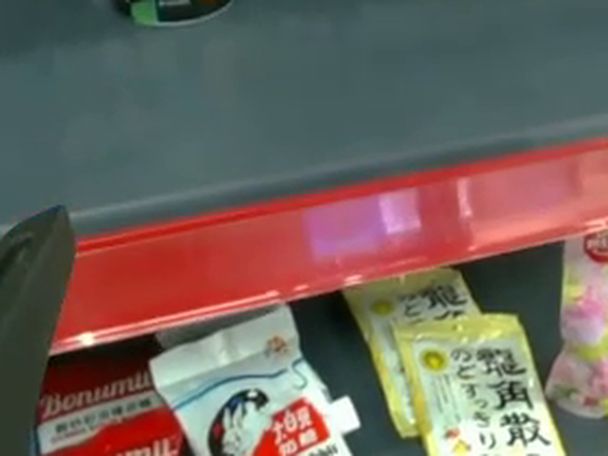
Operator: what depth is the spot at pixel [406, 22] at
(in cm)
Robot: 37.6 cm.
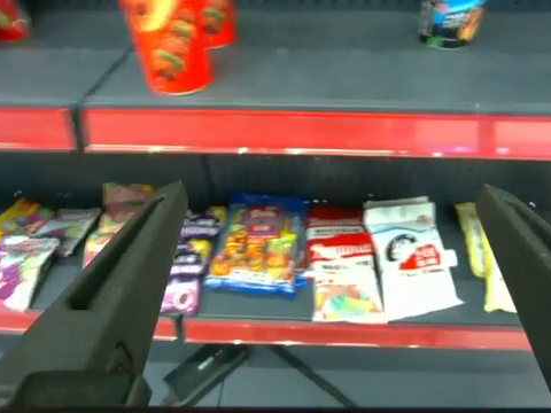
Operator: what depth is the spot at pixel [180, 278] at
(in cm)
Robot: 69.4 cm.
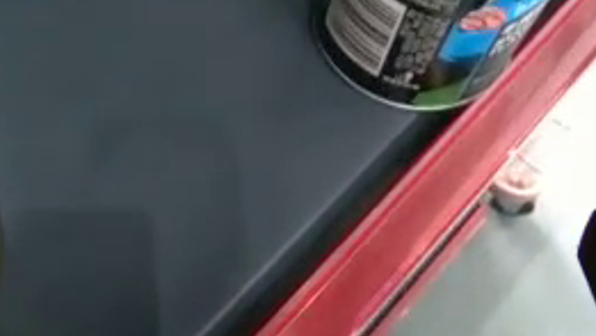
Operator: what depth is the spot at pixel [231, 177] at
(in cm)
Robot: 22.6 cm.
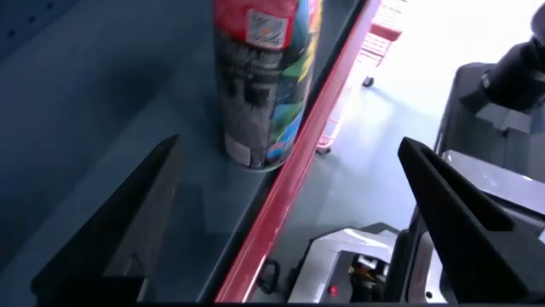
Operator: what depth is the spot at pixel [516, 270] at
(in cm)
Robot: 7.1 cm.
